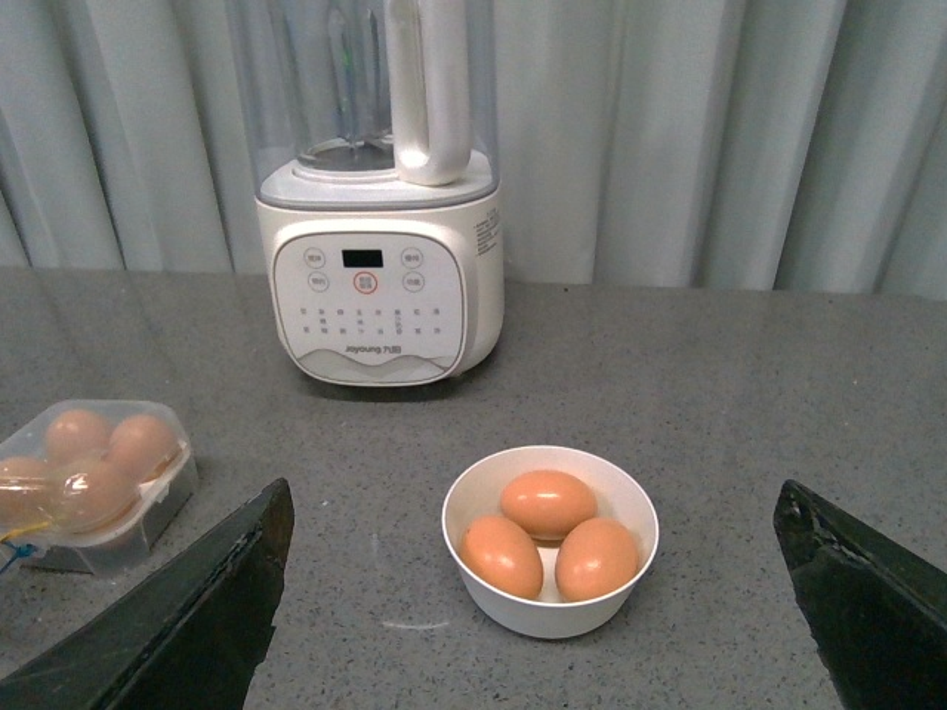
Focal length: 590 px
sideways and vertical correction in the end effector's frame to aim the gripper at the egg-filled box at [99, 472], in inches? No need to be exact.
In the end effector's frame, pointing the fingers straight at the egg-filled box at [99, 472] calls for a shift of 9 inches left and 6 inches down.

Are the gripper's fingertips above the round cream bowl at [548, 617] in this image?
Yes.

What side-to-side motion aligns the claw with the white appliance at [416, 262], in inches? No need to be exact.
Relative to the jaws, the side-to-side position of the white appliance at [416, 262] is 2 inches left.

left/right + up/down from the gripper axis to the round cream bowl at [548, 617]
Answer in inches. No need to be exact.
The in-plane displacement from the gripper axis to the round cream bowl at [548, 617] amounts to 1 inch right and 7 inches down.

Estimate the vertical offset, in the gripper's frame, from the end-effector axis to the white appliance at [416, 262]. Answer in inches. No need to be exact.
In the gripper's own frame, the vertical correction needed to align with the white appliance at [416, 262] is 3 inches down.

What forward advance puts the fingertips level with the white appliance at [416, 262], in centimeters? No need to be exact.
Moving straight along its axis, the tool tip reaches the level of the white appliance at [416, 262] after 33 centimeters.

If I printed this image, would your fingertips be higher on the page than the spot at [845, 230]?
No.

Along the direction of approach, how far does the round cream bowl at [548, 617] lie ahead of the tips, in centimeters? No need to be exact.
The approach-axis offset between the TCP and the round cream bowl at [548, 617] is 11 centimeters.

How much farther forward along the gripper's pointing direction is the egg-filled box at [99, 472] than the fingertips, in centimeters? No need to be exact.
The along-axis distance from the fingertips to the egg-filled box at [99, 472] works out to 19 centimeters.

